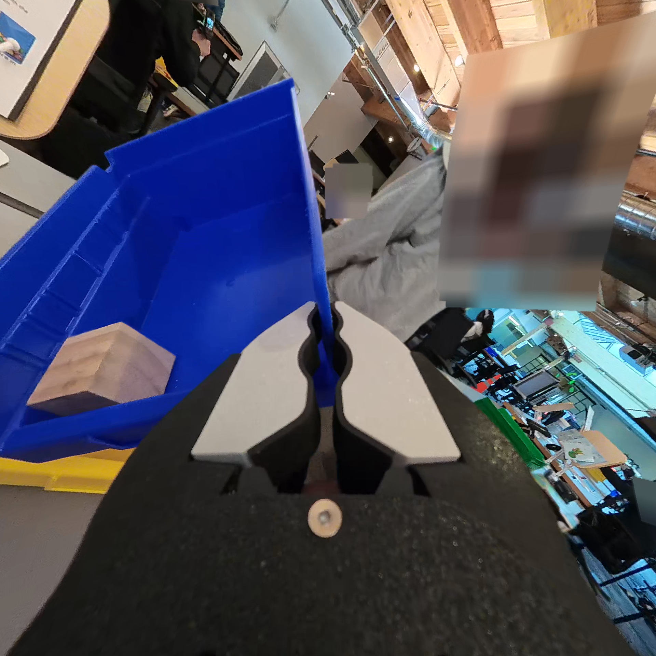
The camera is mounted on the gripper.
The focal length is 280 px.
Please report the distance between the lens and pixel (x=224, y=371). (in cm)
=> 8.6 centimetres.
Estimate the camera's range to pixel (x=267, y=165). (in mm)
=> It's about 306 millimetres away.
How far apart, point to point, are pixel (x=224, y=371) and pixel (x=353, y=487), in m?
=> My estimate is 0.394 metres.
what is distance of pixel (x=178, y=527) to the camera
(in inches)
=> Looks like 1.9 inches.
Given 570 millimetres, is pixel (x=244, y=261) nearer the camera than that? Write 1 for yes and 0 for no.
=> 1
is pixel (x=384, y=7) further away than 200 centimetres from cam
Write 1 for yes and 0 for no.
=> 1
